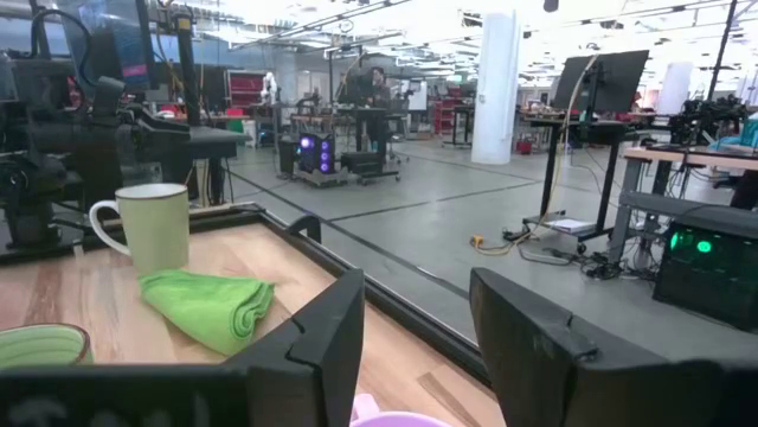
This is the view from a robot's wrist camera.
Is the green cloth seen at <214, 306> found on the right side of the jaws from the camera's view?
[1] No
[2] Yes
=> [1]
Up or down, and how much, to bring the fingers in line with the green cloth seen at <214, 306> in the wrist camera picture?
[1] up: 0.186 m
[2] down: 0.186 m
=> [2]
Where along the depth axis is the green cloth seen at <214, 306>, counting from the camera?
[1] 3.884 m
[2] 1.850 m
[3] 0.881 m
[4] 0.420 m
=> [4]
